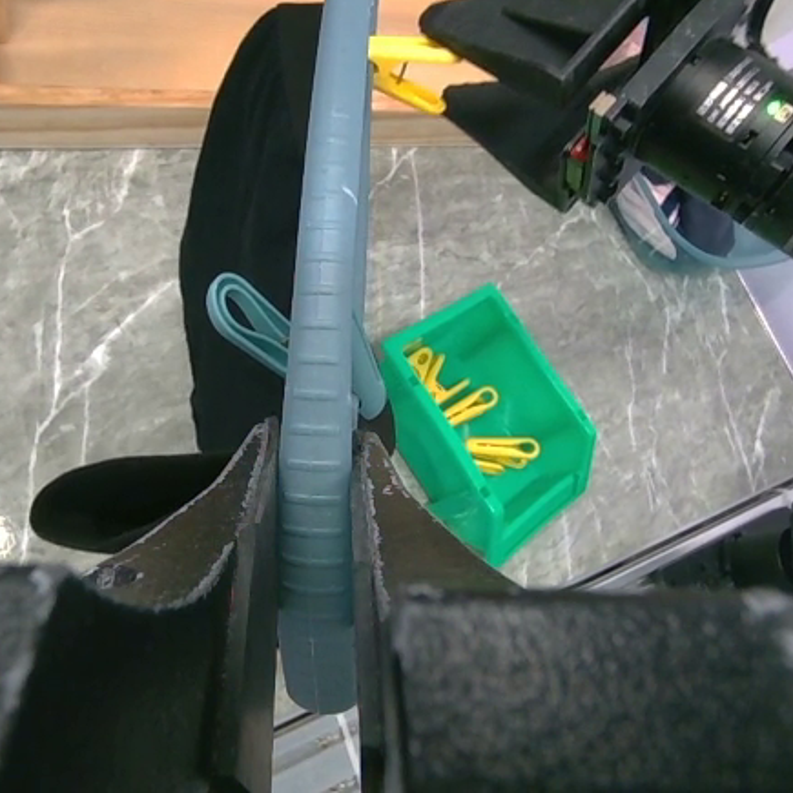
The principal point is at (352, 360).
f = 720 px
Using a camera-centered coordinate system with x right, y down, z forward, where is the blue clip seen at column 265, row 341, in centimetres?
(-2.2, -0.5, 18.2)

